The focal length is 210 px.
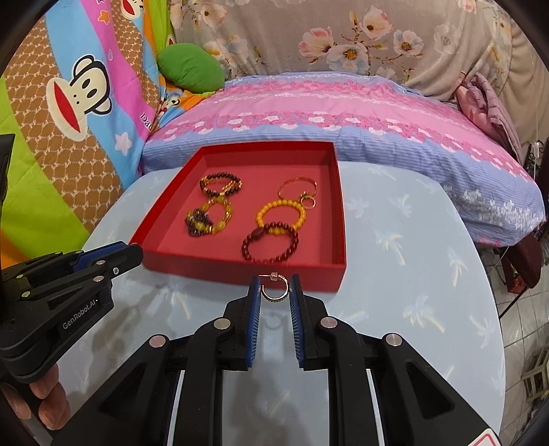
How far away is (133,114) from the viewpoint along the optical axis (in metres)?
0.410

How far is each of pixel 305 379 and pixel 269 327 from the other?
61 millimetres

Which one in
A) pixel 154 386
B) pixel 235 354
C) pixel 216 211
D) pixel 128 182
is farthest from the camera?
pixel 128 182

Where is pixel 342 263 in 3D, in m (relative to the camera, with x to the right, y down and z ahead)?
(0.057, 0.028, 0.175)

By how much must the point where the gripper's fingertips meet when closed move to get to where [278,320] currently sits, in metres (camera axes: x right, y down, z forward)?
(0.001, 0.049, 0.061)

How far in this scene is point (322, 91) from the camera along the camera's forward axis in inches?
25.78

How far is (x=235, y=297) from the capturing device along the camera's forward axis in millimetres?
211

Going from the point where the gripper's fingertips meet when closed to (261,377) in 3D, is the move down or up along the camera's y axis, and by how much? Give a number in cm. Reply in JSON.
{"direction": "down", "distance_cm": 9.2}

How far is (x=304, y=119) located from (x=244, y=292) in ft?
1.330

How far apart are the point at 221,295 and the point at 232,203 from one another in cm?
14.9

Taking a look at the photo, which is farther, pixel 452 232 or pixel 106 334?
pixel 452 232

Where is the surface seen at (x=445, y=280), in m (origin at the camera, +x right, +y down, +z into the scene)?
(0.201, 0.058, 0.187)

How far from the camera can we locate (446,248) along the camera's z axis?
0.215 m

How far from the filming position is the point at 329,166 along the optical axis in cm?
34.5

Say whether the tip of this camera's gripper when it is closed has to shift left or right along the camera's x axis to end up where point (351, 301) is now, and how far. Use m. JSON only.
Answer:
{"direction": "right", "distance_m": 0.075}

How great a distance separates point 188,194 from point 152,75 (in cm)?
58.7

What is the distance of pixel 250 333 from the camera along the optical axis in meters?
0.073

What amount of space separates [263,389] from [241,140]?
0.423 meters

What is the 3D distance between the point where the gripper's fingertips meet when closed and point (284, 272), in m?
0.052

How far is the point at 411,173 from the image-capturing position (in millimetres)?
331

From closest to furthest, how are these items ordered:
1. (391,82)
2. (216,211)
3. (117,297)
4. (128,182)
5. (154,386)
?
(154,386)
(117,297)
(216,211)
(128,182)
(391,82)

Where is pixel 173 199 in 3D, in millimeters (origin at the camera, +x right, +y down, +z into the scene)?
(-156, -48, 296)

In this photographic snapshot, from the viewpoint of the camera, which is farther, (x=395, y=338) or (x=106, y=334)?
(x=106, y=334)

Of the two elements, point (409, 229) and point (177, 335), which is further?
point (409, 229)

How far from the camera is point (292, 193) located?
313 mm

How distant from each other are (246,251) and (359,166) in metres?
0.254

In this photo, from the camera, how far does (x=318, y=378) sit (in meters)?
0.149
